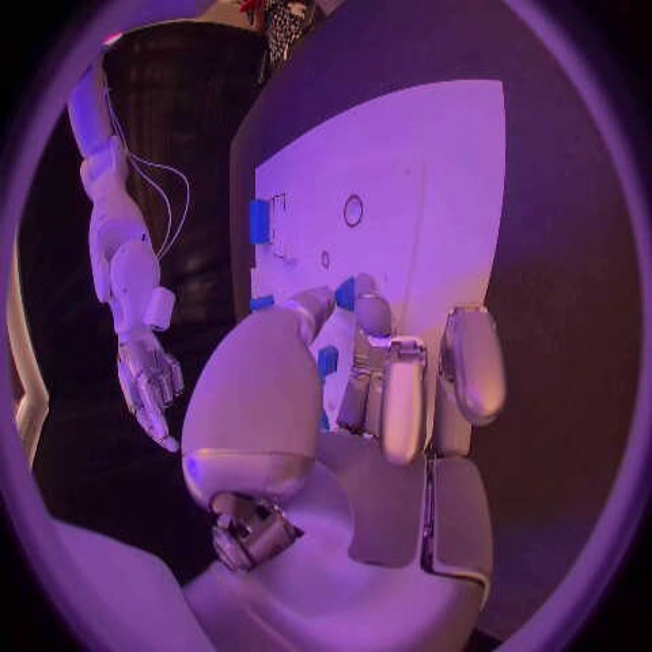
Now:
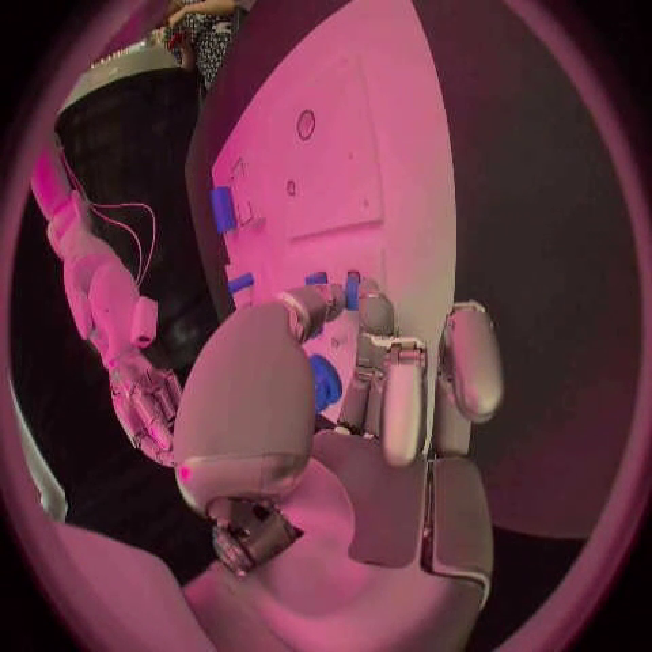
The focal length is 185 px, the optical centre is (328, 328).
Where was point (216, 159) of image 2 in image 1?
[262, 163]
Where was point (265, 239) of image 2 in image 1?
[293, 278]
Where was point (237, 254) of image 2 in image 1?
[264, 268]
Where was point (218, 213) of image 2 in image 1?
[253, 227]
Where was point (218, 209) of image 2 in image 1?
[254, 223]
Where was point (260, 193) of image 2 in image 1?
[296, 236]
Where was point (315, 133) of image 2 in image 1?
[360, 222]
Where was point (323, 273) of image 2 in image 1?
[337, 348]
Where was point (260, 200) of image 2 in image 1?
[295, 242]
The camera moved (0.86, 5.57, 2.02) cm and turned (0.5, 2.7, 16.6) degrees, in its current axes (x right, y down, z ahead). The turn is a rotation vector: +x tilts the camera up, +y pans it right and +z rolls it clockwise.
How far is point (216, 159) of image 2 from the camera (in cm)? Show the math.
Same point in image 1: (262, 163)
Lens distortion: too large to triangulate
Depth by eye ≈ 24.2 cm
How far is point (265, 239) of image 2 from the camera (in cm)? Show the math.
Same point in image 1: (293, 278)
Lens distortion: too large to triangulate
Depth by eye ≈ 21.3 cm
